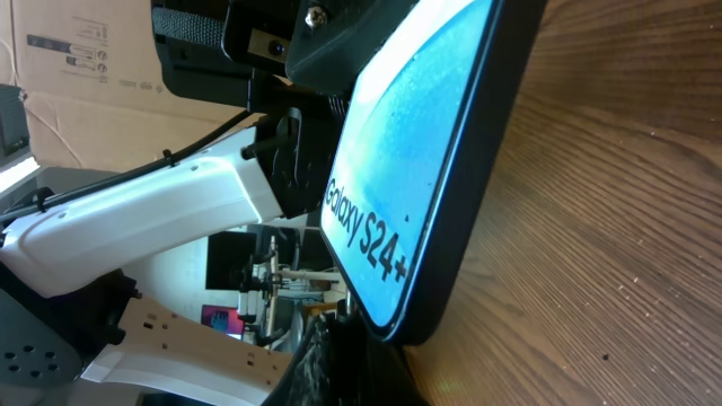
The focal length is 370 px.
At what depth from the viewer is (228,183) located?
24.0cm

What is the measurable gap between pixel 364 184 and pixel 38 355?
31.2cm

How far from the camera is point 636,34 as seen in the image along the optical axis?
0.228 metres

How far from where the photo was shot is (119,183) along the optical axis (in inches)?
10.01

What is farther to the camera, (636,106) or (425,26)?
(636,106)

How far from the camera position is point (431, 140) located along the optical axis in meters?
0.062

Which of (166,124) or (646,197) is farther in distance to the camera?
(166,124)

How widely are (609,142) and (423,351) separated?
310mm

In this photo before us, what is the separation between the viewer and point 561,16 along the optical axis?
11.40 inches

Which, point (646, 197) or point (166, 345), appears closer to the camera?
point (646, 197)

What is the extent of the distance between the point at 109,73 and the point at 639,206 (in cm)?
87.5

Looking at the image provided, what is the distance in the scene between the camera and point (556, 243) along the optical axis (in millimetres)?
269

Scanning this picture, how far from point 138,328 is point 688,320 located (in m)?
0.385

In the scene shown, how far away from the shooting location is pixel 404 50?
0.082 meters

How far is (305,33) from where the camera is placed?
116 millimetres

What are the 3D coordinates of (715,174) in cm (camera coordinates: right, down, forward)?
(17.9, -1.3, 18.1)

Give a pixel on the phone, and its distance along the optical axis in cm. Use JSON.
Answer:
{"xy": [417, 159], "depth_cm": 6.5}

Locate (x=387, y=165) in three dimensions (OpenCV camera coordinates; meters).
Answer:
(0.006, -0.008, 0.078)
